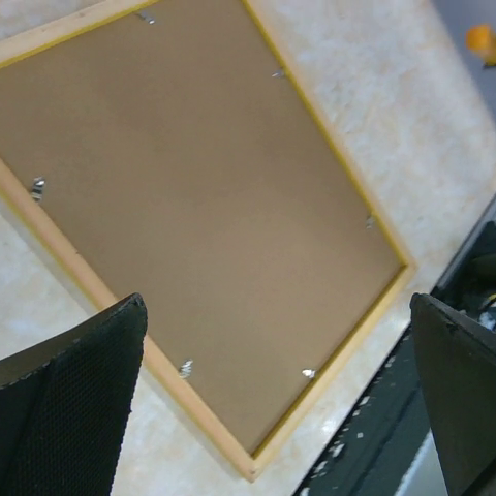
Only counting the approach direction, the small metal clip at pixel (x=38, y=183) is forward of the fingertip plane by 19.4 centimeters.
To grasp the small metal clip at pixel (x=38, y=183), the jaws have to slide left.
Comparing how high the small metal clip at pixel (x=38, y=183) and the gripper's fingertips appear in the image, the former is higher.
